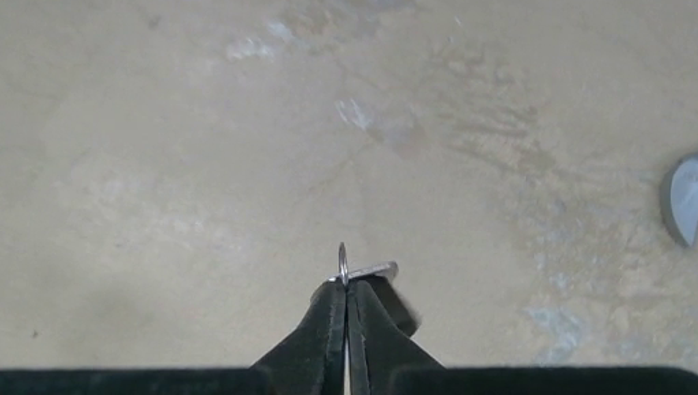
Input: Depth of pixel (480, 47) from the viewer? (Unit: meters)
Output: 0.34 m
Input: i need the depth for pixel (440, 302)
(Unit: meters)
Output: 0.32 m
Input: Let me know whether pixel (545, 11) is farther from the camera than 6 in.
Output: yes
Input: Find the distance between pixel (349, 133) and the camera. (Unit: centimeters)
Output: 34 cm
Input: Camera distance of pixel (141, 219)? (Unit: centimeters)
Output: 34 cm
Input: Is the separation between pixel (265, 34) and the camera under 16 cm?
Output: no
